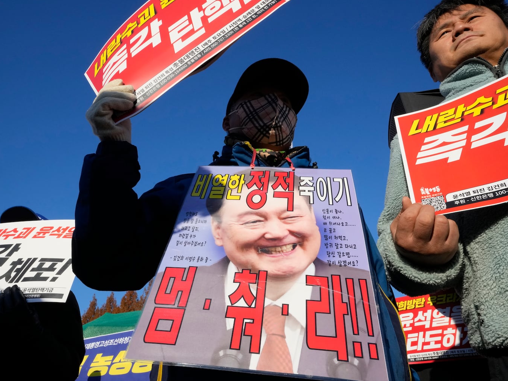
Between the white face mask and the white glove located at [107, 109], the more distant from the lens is the white face mask.
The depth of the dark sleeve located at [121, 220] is 28.2 inches.
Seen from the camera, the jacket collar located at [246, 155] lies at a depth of 33.9 inches.
